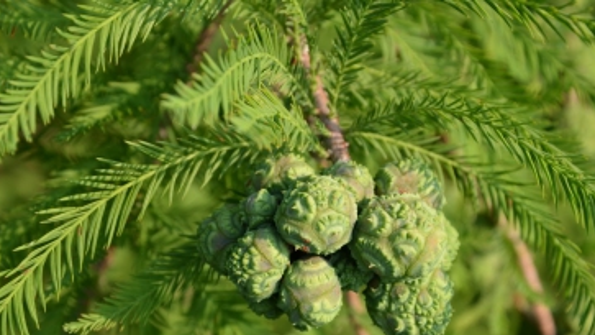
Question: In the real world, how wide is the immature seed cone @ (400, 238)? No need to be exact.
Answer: 0.02 meters

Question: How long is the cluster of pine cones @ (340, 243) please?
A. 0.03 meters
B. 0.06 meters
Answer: B

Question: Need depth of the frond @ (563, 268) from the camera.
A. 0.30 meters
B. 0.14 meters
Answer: A

